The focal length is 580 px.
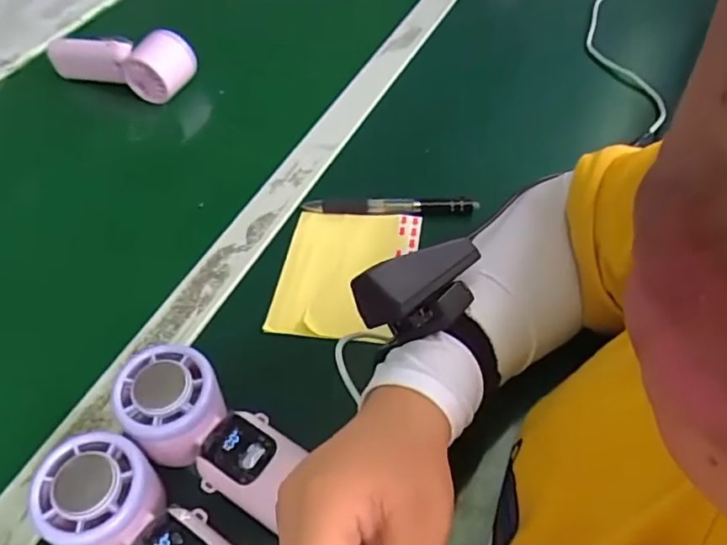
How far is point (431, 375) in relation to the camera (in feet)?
0.89

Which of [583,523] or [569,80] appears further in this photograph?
[569,80]

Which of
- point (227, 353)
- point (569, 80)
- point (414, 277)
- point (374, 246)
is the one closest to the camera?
point (414, 277)

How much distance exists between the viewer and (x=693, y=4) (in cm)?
76.0

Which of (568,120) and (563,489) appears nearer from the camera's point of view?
(563,489)

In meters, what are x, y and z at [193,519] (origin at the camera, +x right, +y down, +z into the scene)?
(-0.089, 0.129, 0.306)

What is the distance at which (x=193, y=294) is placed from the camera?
0.43m

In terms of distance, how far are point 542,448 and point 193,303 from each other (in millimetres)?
267

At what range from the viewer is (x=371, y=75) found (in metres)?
0.60

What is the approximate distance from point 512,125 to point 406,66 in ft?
0.58

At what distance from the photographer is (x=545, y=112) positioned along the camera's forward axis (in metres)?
0.72

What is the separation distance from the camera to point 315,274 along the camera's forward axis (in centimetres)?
43.5

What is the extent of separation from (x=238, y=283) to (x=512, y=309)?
213 mm

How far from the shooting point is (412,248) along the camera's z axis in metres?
0.45

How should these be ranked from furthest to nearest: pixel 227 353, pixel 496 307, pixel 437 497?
pixel 227 353 > pixel 496 307 > pixel 437 497

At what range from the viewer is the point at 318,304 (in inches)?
16.45

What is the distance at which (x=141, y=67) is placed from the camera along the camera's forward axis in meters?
0.58

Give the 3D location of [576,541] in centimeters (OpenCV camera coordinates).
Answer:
(8.1, 10.2, 22.2)

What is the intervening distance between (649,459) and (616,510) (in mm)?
24

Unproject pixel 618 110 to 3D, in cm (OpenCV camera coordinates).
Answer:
(32.4, -20.6, 74.4)

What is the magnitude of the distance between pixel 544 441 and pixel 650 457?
6.2cm

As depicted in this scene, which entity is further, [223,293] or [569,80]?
[569,80]

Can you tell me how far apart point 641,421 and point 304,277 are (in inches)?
10.22
